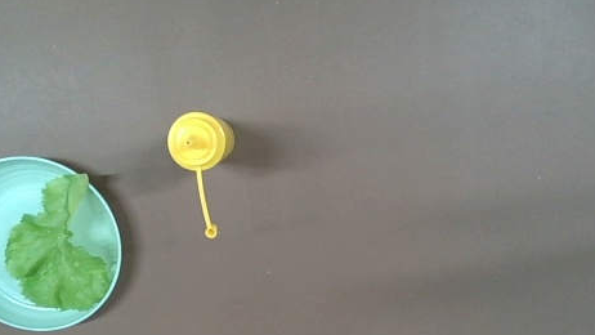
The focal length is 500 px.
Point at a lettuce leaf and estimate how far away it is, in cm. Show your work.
Pixel: (59, 273)
Opposite edges: (42, 202), (67, 308)
Size in pixels = √((67 - 42)² + (308 - 202)²) = 109 px
True size ≈ 12.4 cm
Depth = focal length · true size / size in pixels = 500 · 12.4 / 109 = 56.9 cm
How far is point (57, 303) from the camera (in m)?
0.571
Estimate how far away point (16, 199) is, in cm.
55.7
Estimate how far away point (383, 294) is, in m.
0.585
